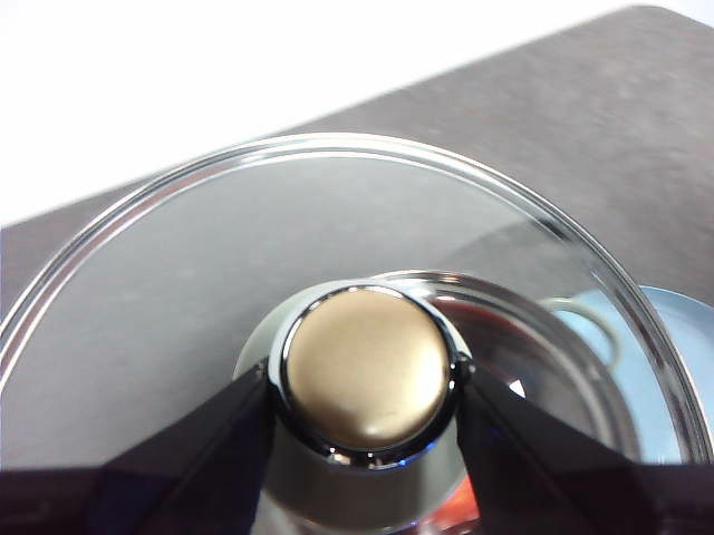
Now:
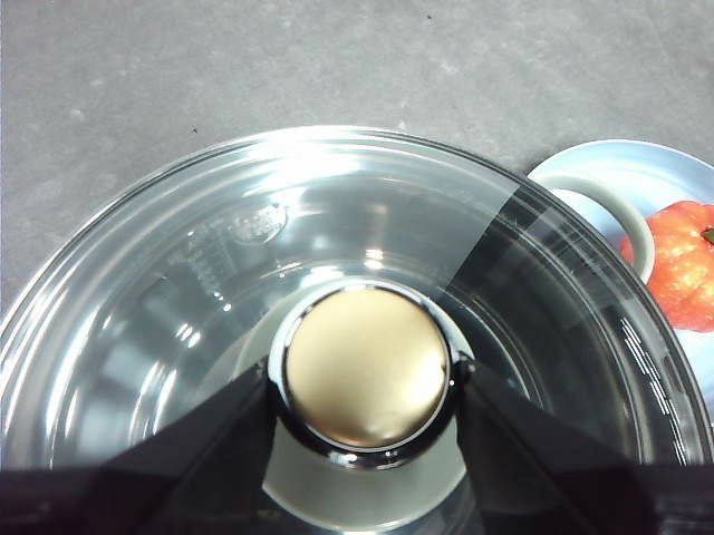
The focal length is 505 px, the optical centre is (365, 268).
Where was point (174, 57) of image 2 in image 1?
[328, 229]
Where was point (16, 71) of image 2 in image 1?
[229, 236]
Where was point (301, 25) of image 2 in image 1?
[411, 209]
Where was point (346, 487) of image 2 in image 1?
moved
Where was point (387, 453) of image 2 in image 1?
moved
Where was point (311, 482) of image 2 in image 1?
moved
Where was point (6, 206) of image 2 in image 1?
[218, 317]
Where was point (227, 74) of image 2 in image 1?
[361, 239]
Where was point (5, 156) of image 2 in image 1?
[219, 287]
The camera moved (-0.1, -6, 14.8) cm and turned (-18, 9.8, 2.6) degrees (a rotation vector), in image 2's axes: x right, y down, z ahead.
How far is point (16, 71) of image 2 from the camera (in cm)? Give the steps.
Same point in image 1: (229, 236)
Lens distortion: small
With the camera's turn undone = (229, 236) rotated by (18, -9.8, -2.6) degrees = (110, 69)
Shift in x = 110 - 16 = 94 px
Pixels from centre = 110 - 365 = -255 px
Depth = (focal length * move right - pixels from centre * move ahead) / shift = (505 * (-0.1) - (-255) * 14.8) / 94 = (-50.5 - (-3774)) / 94 = 3723.5 / 94 = 39.6 cm
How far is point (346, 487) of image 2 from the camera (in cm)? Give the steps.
Same point in image 1: it moved, so can't triangulate
Depth: about 11.6 cm
